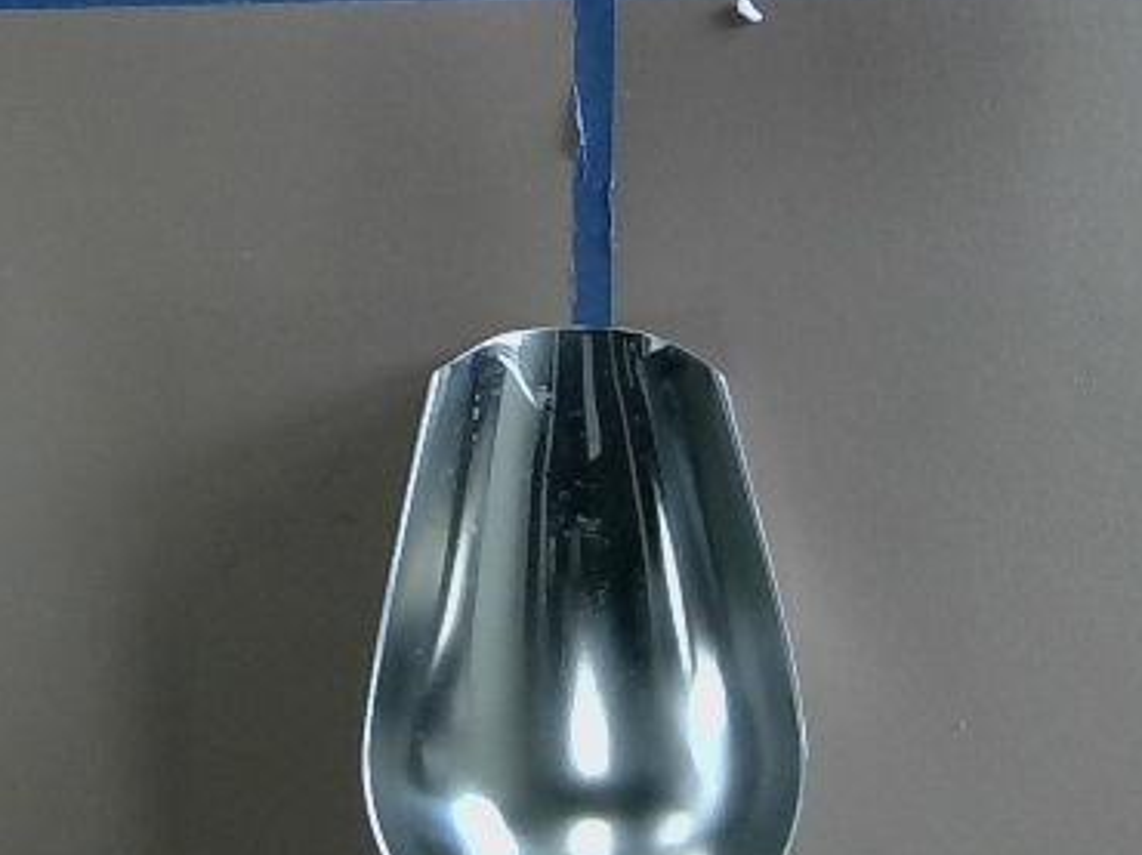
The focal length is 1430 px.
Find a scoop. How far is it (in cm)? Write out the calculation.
Position in the image: (578, 655)
Opposite edges: (375, 660), (794, 660)
Size in pixels = 794 - 375 = 419 px
True size ≈ 9.6 cm
Depth = focal length × true size / size in pixels = 1430 × 9.6 / 419 = 32.8 cm
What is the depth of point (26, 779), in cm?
37.0
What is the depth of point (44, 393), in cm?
37.4
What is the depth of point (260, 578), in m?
0.36
